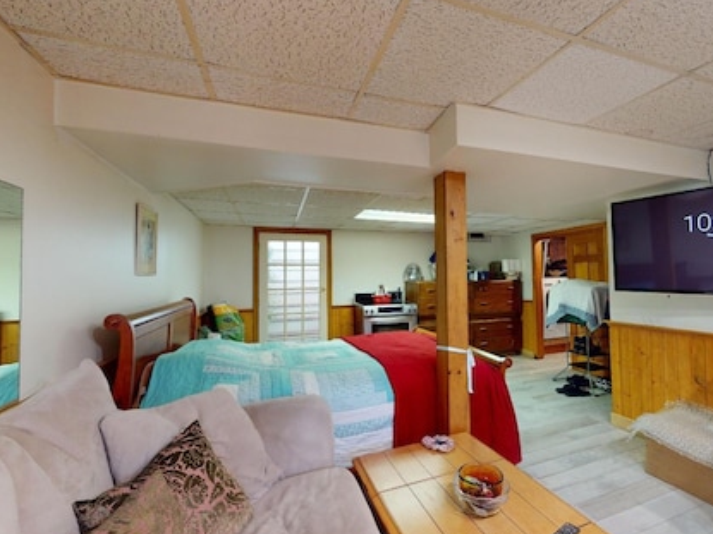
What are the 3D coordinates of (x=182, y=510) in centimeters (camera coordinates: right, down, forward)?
(-50, 74, 117)

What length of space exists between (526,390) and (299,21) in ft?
13.5

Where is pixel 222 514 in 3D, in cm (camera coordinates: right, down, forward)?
(-42, 82, 127)

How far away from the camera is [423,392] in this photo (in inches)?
86.5

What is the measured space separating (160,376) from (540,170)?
262cm

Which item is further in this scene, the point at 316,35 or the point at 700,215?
the point at 700,215

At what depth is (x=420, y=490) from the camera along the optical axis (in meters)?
1.47

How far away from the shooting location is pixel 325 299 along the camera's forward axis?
5486 mm

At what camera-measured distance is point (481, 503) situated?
1250 mm

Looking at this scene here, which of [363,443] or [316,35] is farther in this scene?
[363,443]

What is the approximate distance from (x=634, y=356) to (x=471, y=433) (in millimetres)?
1755

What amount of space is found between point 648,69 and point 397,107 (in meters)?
1.13

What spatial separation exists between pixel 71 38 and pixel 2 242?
0.76 meters

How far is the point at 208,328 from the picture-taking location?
4.62 meters

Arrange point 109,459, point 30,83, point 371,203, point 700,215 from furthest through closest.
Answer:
point 371,203
point 700,215
point 30,83
point 109,459

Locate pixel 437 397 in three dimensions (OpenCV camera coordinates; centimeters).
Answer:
(54, 82, 218)

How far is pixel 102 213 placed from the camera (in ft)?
7.13

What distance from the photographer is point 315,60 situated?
4.79 feet

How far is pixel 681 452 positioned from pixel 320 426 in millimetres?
2181

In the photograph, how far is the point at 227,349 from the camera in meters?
2.68

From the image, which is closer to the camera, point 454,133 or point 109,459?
point 109,459

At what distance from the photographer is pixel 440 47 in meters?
1.32

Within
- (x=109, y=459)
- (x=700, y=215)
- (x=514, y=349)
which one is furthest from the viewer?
(x=514, y=349)
